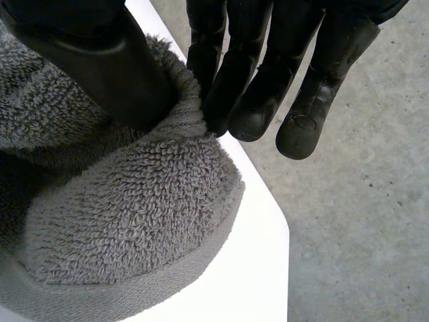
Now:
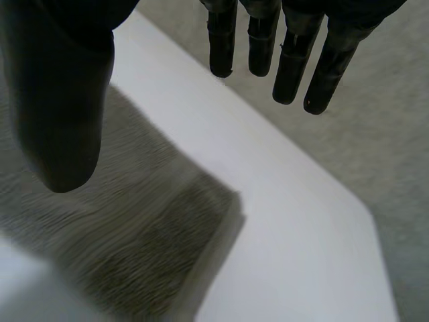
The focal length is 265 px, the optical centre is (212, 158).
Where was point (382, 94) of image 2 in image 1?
[330, 121]
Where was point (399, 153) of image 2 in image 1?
[328, 179]
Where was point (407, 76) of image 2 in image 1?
[355, 111]
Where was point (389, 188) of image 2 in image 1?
[310, 208]
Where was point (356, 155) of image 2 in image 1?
[291, 171]
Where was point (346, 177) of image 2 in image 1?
[277, 189]
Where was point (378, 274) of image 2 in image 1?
[281, 287]
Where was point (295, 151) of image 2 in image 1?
[237, 152]
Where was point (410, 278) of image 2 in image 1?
[303, 291]
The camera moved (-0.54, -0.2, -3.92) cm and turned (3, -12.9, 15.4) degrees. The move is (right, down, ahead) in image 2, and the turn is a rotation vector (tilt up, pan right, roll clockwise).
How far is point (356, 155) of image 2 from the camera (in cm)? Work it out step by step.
In image 1: (291, 171)
Lens distortion: small
Without the rotation = (291, 171) rotated by (-3, 12.9, -15.4) degrees = (364, 155)
Disparity in x = 364 - 356 = 8 px, too small to triangulate
Estimated depth ~ 61.6 cm
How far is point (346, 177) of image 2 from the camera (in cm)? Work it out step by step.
In image 1: (277, 189)
Lens distortion: small
Without the rotation = (277, 189) rotated by (-3, 12.9, -15.4) degrees = (354, 178)
Disparity in x = 354 - 346 = 8 px, too small to triangulate
Estimated depth ~ 64.0 cm
